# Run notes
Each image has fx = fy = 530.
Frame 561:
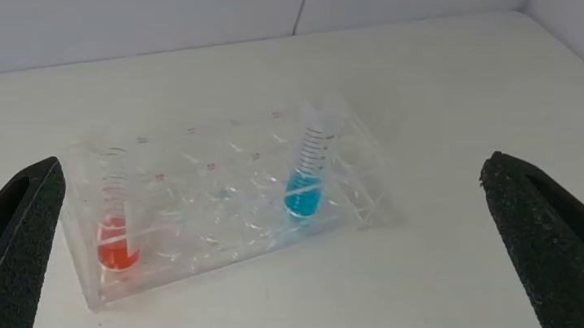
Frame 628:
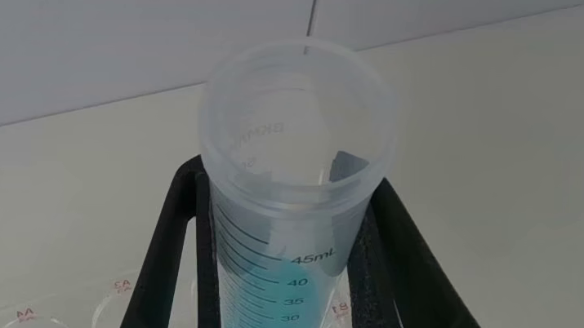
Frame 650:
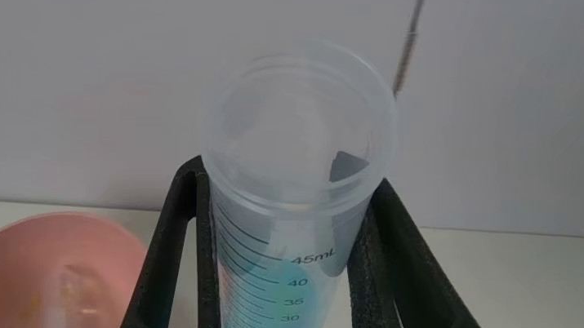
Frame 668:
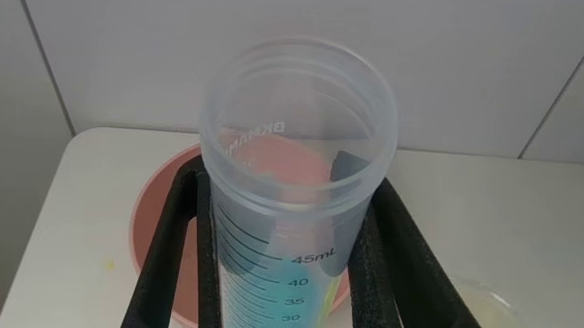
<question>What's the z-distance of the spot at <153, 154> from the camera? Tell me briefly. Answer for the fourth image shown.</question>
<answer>Roughly 46.3 centimeters.</answer>
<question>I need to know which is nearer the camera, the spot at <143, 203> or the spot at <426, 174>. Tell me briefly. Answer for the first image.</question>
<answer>The spot at <143, 203>.</answer>
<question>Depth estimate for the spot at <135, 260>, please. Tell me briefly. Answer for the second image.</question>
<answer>It's 28.7 centimeters away.</answer>
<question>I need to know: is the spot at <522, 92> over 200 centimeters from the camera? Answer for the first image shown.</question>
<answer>nope</answer>
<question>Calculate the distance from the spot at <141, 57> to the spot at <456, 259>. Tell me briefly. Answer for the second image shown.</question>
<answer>My estimate is 23.3 centimeters.</answer>
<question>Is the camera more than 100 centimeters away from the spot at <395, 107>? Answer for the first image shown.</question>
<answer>nope</answer>
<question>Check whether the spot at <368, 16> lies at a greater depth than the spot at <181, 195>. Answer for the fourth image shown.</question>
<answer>yep</answer>
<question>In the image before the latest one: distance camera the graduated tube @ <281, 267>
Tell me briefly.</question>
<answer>Approximately 10.8 centimeters.</answer>
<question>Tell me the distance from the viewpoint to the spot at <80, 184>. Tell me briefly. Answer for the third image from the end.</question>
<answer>Close to 31.6 centimeters.</answer>
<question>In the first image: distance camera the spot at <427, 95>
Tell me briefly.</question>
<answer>About 63.0 centimeters from the camera.</answer>
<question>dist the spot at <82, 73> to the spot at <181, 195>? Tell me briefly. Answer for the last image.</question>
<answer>My estimate is 35.4 centimeters.</answer>
